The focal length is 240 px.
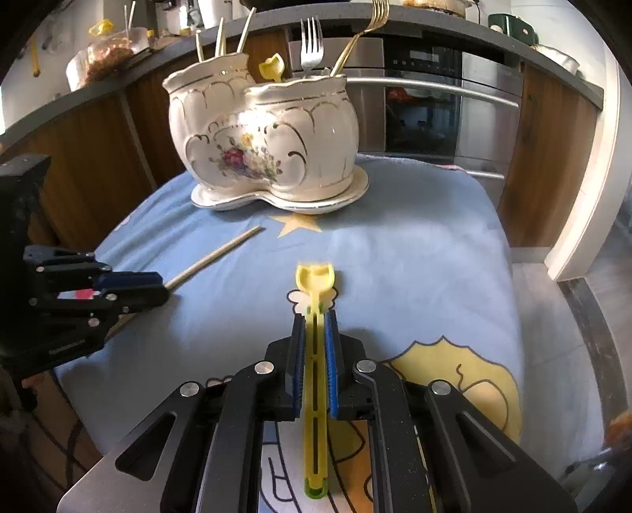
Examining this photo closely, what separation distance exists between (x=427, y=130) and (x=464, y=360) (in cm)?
55.8

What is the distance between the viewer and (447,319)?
0.128 meters

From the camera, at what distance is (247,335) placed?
0.136 m

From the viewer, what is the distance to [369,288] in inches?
5.99

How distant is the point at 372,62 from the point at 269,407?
586 mm

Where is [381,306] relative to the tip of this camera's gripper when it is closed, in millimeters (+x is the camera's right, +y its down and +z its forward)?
(38, -9, 12)

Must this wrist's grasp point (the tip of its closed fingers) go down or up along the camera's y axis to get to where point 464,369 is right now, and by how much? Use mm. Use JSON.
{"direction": "down", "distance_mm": 22}

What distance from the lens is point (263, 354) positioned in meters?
0.127

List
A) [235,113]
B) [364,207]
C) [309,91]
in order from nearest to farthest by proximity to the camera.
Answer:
[309,91] → [235,113] → [364,207]

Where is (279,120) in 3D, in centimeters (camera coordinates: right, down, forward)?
(-2.5, -9.6, 14.5)

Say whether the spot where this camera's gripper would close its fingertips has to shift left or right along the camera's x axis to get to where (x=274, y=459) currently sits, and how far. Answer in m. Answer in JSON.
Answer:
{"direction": "left", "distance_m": 0.020}

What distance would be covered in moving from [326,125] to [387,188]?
106 millimetres

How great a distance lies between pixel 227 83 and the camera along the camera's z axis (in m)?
0.149

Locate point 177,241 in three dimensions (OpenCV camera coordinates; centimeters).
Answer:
(-13.7, -1.9, 21.1)

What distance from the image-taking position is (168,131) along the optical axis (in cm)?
49.9

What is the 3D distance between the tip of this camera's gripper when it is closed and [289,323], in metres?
0.021

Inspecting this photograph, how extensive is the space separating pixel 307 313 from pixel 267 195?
12.0cm

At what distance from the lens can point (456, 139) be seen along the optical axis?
0.485 meters

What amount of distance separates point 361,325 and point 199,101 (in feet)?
0.664

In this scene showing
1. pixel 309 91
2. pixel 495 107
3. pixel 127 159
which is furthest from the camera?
pixel 127 159

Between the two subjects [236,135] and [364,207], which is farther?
[364,207]

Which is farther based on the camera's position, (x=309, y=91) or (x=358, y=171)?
(x=358, y=171)

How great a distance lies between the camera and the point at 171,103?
0.152 metres

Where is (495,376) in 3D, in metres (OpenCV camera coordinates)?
(0.098, 0.063, 0.095)

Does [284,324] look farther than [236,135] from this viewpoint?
No

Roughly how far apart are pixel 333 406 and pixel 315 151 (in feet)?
0.504

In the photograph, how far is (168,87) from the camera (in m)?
0.141
